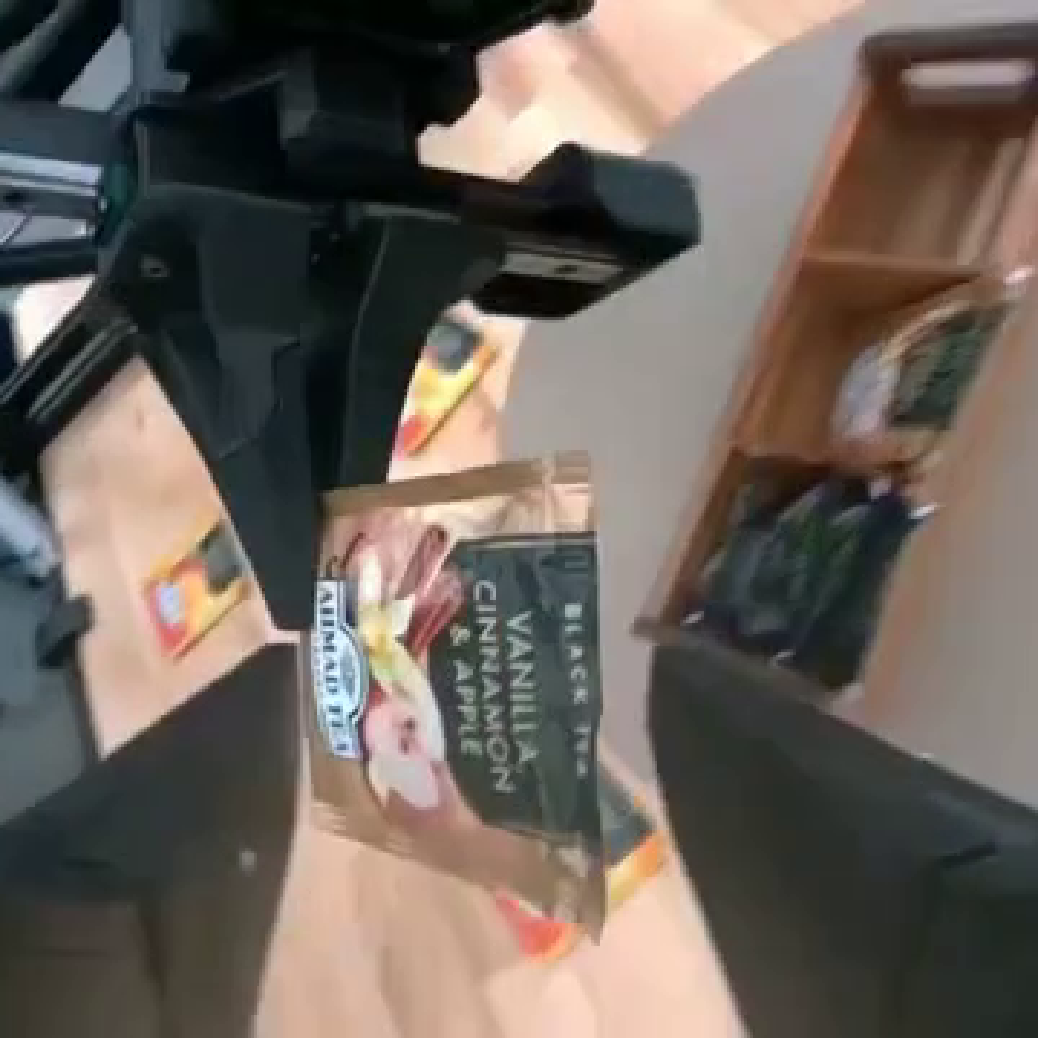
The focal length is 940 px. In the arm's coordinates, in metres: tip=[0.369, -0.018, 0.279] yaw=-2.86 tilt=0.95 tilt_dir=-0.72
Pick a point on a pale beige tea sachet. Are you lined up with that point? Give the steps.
Pale beige tea sachet: pixel (448, 693)
Spot straight below the gripper: (567, 712)
Error right in the image ≈ -0.022 m
Error up in the image ≈ 0.006 m
Image right, in the arm's axes = (cos(yaw), sin(yaw)) = (cos(-2.86), sin(-2.86)) = (-0.961, -0.278)
Image up, in the arm's axes = (-sin(yaw), cos(yaw)) = (0.278, -0.961)
Move = error right · image right + error up · image up = -0.022 · (-0.961, -0.278) + 0.006 · (0.278, -0.961) = (0.023, 0.000) m
New position = tip + move = (0.369, -0.018) + (0.023, 0.000) = (0.392, -0.018) m
Distance to move = √(0.023² + 0.000²) = 0.023 m
Lined up (within 0.02 m)? 0.023 ≥ 0.02, so no
